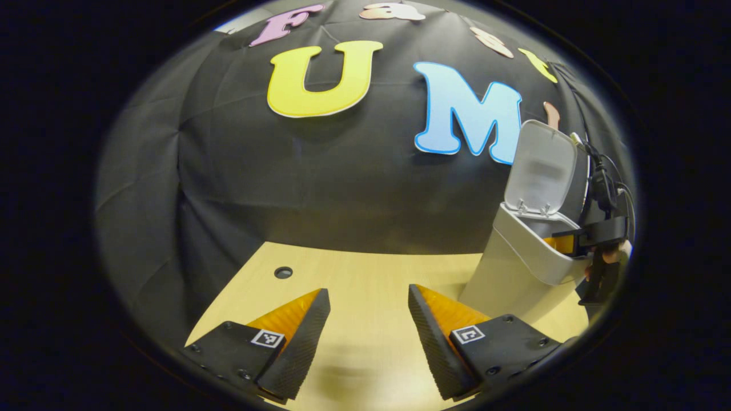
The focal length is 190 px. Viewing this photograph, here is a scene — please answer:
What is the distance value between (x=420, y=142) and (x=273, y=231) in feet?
1.779

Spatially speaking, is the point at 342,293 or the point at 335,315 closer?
the point at 335,315

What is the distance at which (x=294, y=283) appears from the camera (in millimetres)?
427

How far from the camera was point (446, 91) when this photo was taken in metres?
0.345

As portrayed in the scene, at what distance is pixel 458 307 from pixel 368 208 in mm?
422

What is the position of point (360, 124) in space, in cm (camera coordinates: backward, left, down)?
(-39.9, 1.0, -23.8)

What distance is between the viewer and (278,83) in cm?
33.6

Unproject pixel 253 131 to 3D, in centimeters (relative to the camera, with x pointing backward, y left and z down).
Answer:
(-40.5, 31.7, -25.8)

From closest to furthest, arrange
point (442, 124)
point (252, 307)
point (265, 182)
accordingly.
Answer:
point (252, 307) → point (442, 124) → point (265, 182)

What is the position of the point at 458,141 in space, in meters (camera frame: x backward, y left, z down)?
(-0.410, -0.252, -0.210)

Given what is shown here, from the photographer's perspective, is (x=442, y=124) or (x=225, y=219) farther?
(x=225, y=219)

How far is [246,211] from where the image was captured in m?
0.524

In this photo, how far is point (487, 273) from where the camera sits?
0.272 meters

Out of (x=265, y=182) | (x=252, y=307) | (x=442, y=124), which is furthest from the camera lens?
(x=265, y=182)

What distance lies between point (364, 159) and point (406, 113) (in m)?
0.174

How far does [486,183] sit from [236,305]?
0.790 metres

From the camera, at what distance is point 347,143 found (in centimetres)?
42.2

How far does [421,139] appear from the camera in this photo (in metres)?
0.408

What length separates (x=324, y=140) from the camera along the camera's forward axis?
419 millimetres

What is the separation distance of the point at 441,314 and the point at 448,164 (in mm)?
443

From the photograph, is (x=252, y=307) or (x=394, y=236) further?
(x=394, y=236)

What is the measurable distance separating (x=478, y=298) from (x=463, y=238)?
1.017 ft

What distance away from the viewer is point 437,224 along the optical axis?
52.0 cm
